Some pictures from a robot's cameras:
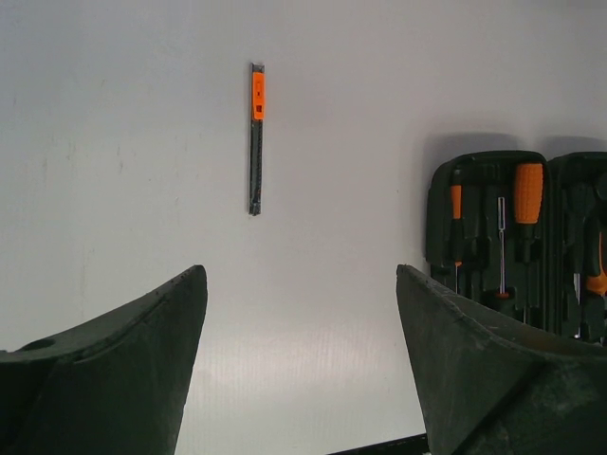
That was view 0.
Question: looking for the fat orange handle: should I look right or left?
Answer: right

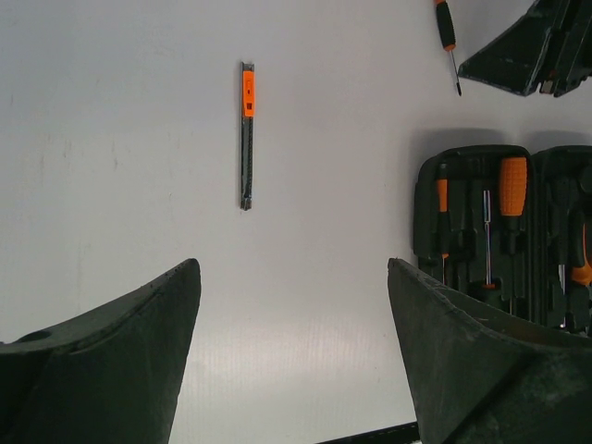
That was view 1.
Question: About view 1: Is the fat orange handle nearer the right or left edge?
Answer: right

